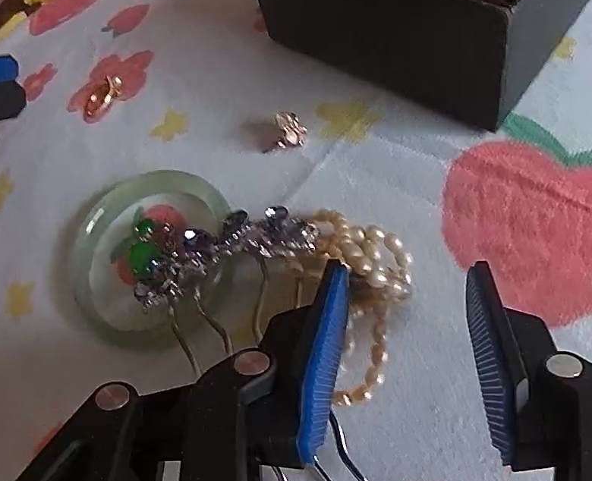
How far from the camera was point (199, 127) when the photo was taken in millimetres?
201

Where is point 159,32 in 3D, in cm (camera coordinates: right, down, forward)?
(-8.7, -11.8, 25.2)

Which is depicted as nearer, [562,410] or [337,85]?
[562,410]

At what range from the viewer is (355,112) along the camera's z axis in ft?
0.600

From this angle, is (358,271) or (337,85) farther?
(337,85)

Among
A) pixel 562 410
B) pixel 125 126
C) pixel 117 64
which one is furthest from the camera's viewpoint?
pixel 117 64

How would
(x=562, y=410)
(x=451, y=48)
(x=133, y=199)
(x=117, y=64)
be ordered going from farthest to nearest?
(x=117, y=64)
(x=133, y=199)
(x=451, y=48)
(x=562, y=410)

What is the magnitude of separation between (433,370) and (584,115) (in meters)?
0.117

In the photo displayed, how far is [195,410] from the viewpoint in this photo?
7.5 centimetres

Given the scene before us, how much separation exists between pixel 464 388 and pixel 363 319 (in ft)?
0.121

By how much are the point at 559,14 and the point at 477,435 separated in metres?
0.159

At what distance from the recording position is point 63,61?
0.267 m

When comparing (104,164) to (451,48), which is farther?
(104,164)

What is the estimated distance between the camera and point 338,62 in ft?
0.632

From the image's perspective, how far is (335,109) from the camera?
18.6 centimetres

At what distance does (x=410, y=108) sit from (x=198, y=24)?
14.3cm

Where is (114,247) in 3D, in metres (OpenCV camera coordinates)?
(-0.073, 0.005, 0.178)

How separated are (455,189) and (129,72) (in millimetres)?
187

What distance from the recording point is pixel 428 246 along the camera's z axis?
147 mm

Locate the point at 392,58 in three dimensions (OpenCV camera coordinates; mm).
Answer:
(35, -69, 165)

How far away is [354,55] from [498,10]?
2.99 inches

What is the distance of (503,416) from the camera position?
7.2 cm

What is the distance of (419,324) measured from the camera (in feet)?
0.444
